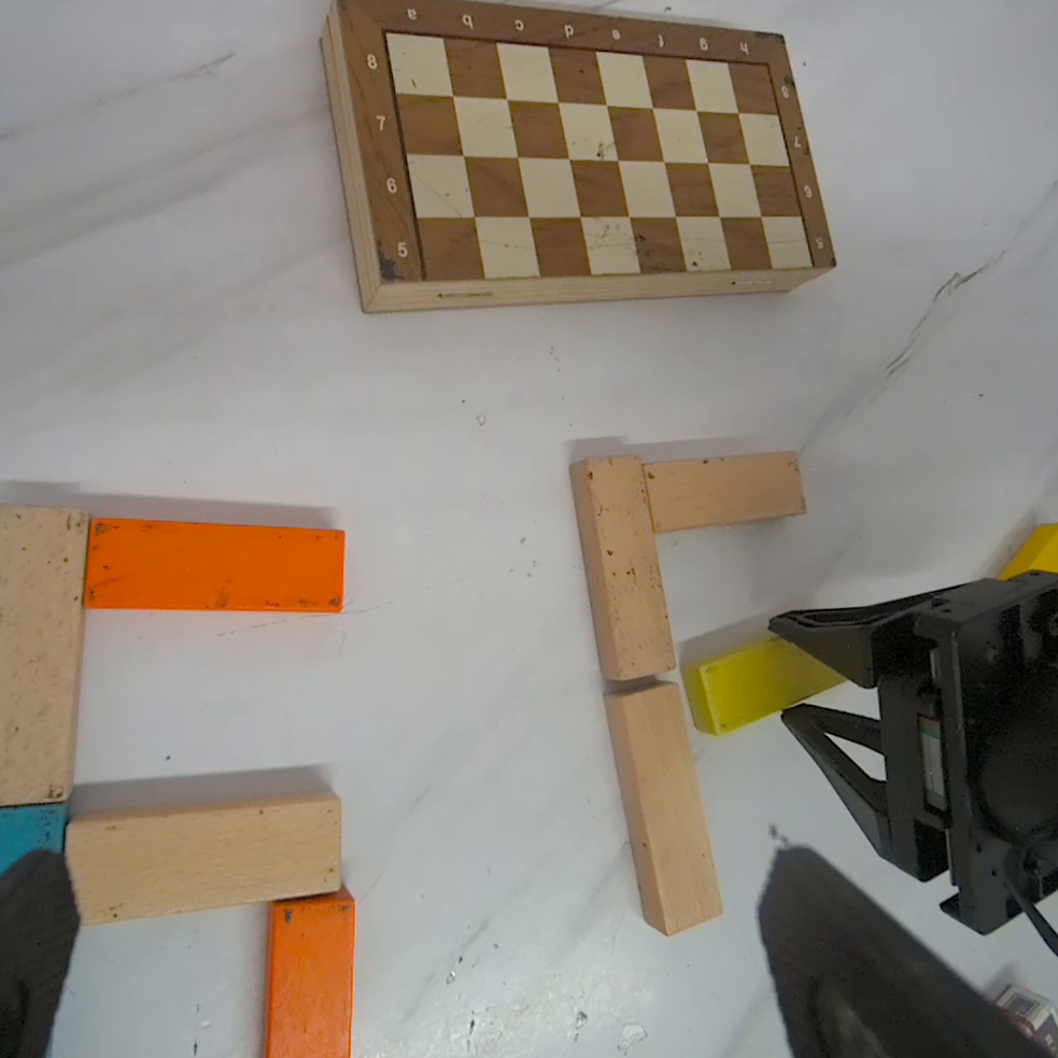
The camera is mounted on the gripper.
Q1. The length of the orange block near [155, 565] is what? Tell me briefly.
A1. Approximately 8.8 centimeters.

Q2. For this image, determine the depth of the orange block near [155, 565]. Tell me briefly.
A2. 25.3 centimeters from the camera.

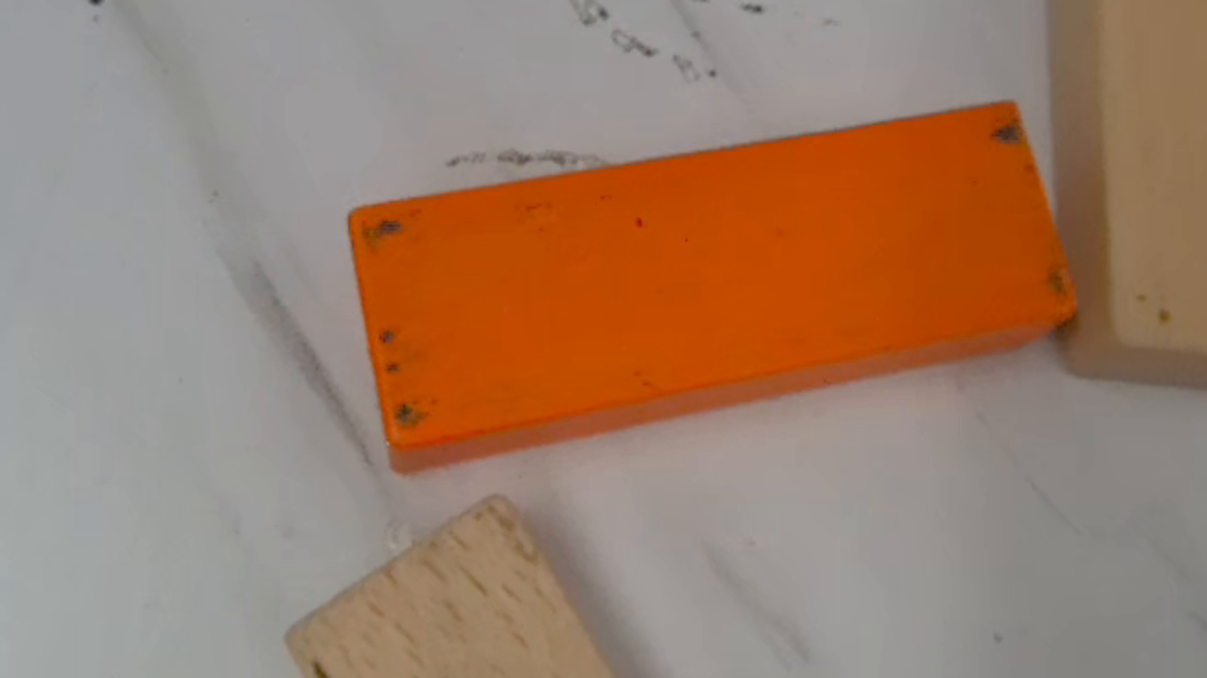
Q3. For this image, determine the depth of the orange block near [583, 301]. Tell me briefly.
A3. 14.9 centimeters from the camera.

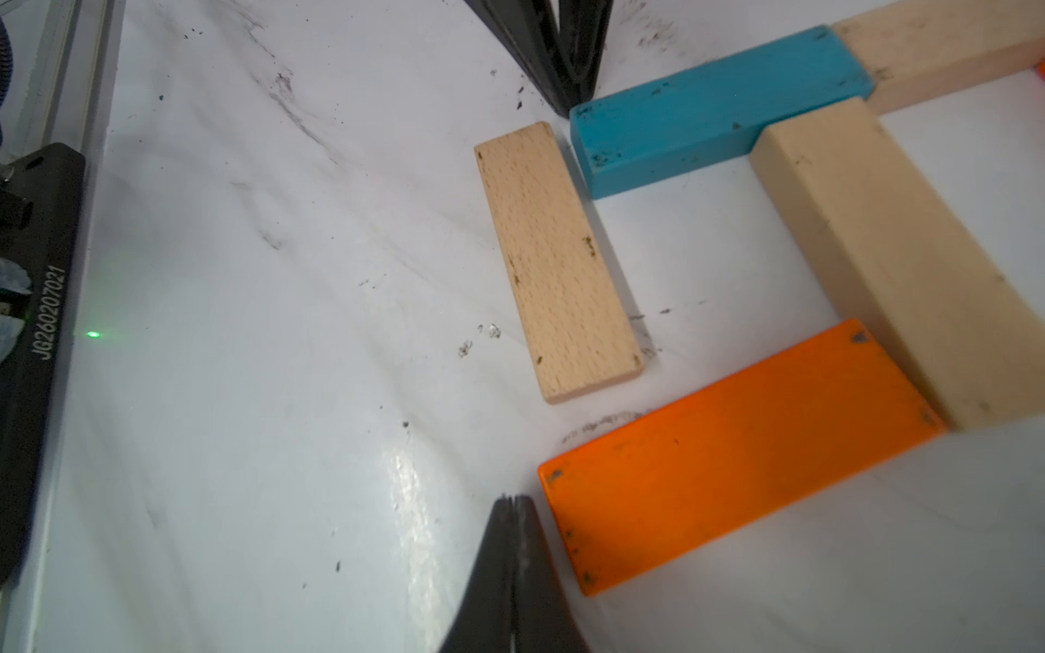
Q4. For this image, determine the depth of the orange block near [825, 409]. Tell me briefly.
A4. 8.6 centimeters from the camera.

